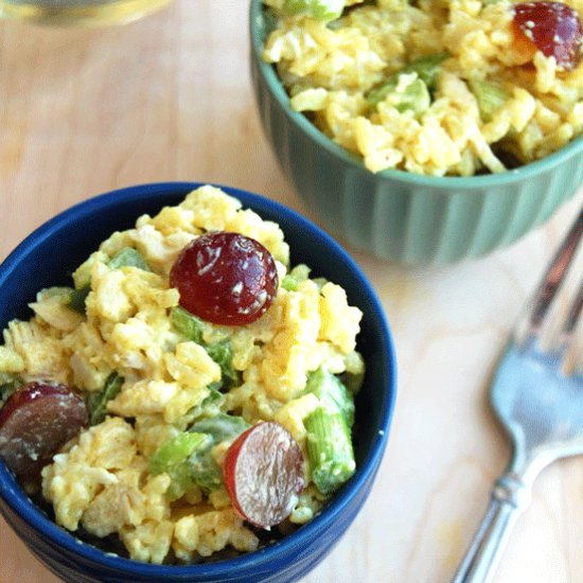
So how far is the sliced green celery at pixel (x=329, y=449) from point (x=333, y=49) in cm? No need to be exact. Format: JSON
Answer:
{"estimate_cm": 11}
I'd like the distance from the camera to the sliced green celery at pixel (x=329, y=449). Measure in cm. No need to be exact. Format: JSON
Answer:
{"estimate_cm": 29}
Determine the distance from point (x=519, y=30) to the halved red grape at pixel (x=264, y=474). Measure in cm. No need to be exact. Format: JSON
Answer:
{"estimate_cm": 13}
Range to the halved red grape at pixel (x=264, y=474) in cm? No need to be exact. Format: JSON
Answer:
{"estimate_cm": 29}
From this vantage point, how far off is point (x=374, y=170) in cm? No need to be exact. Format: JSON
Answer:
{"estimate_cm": 34}
